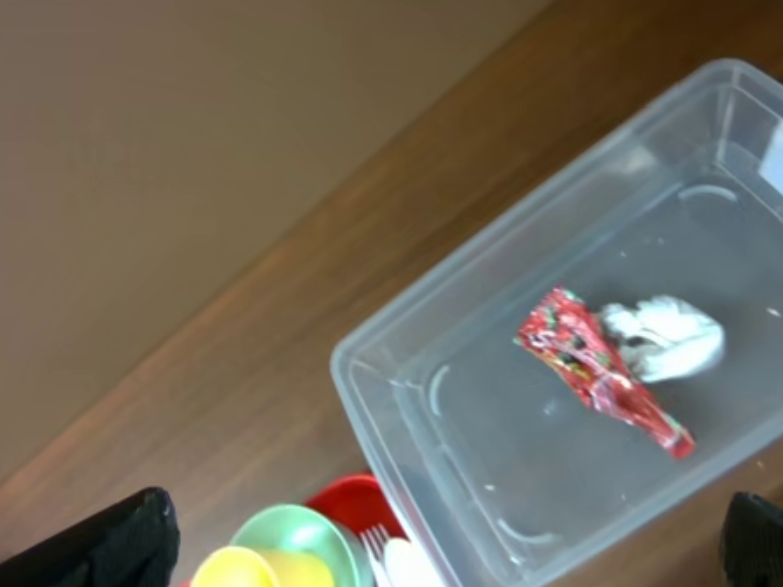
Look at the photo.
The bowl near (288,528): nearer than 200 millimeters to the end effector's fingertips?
nope

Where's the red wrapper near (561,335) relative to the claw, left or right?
My answer: right.

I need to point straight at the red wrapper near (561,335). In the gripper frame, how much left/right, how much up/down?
Shift 7.6 centimeters to the right and 10.9 centimeters down.

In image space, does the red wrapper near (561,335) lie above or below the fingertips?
The red wrapper near (561,335) appears above the fingertips in the 2D image.

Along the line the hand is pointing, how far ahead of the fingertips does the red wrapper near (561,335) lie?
About 28.0 centimeters, forward only.

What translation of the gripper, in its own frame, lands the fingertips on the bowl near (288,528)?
The fingertips will meet the bowl near (288,528) after a gripper-frame move of 11.8 centimeters to the left, 24.3 centimeters down and 23.4 centimeters forward.

